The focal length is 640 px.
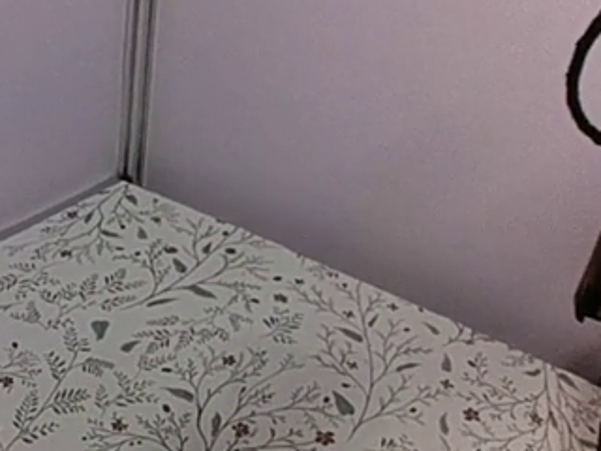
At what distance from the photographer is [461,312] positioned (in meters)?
0.81

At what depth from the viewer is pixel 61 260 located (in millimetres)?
699

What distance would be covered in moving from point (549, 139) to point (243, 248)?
39.1cm

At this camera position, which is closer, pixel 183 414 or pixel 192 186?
pixel 183 414

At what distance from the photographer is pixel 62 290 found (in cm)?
65.3

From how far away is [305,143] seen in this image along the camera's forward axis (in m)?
0.83

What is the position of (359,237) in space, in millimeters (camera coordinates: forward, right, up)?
(839, 77, -16)

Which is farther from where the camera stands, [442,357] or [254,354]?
[442,357]

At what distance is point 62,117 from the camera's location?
30.92 inches

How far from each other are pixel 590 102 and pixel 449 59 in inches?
6.56

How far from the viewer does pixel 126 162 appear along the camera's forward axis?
943mm

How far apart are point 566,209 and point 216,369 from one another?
0.43 m

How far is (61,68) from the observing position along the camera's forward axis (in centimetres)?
74.6

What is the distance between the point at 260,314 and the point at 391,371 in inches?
6.06

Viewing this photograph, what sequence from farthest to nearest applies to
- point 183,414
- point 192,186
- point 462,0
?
1. point 192,186
2. point 462,0
3. point 183,414

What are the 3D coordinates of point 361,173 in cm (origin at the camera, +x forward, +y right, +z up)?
(80.6, 7.7, 6.5)

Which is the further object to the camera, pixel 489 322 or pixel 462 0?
pixel 489 322

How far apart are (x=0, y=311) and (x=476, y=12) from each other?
60.3 centimetres

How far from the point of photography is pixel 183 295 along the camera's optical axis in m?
0.69

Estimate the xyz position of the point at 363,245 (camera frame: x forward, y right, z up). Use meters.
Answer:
(0.840, 0.083, -0.025)

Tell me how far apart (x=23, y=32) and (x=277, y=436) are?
0.52 metres

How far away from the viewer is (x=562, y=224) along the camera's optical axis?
0.71m

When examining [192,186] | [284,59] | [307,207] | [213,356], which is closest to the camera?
[213,356]
